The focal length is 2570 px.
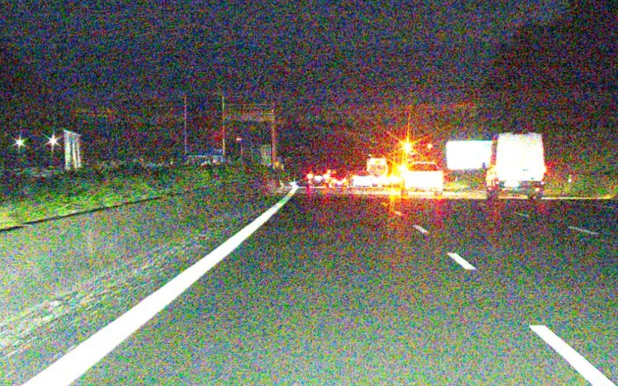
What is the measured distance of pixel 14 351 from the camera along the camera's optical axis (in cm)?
1969

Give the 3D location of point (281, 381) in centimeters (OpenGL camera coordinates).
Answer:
(-19, -126, -1731)

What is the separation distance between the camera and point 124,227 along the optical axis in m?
34.2

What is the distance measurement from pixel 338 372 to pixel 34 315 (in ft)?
19.9

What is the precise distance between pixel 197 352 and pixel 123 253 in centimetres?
1374

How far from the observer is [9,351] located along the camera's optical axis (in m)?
19.7

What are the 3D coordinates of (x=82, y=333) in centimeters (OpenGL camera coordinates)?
(-191, -118, -2167)

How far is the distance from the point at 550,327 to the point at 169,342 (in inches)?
148

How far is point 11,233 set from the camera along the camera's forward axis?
77.3 feet

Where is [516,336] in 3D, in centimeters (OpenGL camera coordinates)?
(171, -118, -2112)

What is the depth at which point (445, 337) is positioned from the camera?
21058 mm

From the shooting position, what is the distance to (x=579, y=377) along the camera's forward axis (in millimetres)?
17605

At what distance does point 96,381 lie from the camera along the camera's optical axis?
17386mm

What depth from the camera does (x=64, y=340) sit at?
20.7 metres

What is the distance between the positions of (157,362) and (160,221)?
21465 millimetres

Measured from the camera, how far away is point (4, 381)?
1725cm
